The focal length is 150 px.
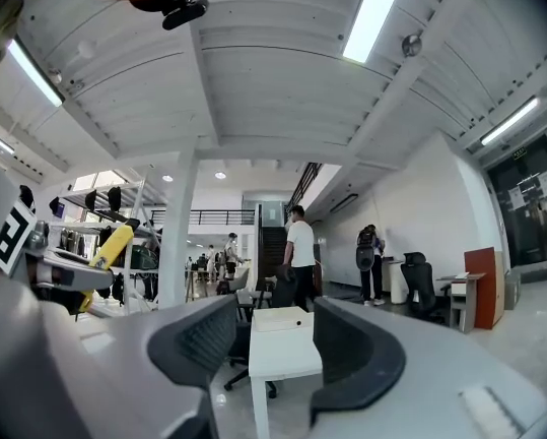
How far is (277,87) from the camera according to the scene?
136.5 cm

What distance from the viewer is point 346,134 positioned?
6.513 feet

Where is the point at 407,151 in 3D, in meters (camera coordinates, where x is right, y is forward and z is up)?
(2.430, 2.110, 1.240)

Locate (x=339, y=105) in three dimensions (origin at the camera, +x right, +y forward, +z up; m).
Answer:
(0.802, 1.529, 1.400)

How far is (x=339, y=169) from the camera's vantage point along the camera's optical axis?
242.8 cm

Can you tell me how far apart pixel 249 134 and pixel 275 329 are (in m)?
2.271

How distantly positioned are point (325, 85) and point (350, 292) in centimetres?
430.1

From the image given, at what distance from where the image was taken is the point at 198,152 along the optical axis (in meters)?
1.978

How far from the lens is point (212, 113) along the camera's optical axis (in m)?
1.512

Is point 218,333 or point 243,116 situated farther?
point 243,116

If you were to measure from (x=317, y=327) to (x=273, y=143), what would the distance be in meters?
2.279

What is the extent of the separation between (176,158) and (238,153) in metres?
0.977

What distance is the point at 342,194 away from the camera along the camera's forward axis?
12.579ft

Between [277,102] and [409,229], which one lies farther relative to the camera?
[409,229]

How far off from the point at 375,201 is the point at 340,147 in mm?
1740

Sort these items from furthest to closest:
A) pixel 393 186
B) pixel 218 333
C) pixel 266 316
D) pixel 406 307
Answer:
pixel 393 186 → pixel 406 307 → pixel 266 316 → pixel 218 333

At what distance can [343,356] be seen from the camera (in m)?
0.069

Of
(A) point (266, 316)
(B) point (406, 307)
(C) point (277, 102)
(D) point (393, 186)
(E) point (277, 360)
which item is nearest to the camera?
(E) point (277, 360)

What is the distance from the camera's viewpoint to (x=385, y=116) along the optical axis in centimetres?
141.2

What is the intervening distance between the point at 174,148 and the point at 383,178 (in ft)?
12.929

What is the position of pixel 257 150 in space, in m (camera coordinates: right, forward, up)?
(-0.226, 2.018, 0.956)

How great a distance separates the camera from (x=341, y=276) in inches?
173.11

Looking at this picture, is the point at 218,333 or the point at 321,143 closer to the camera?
the point at 218,333
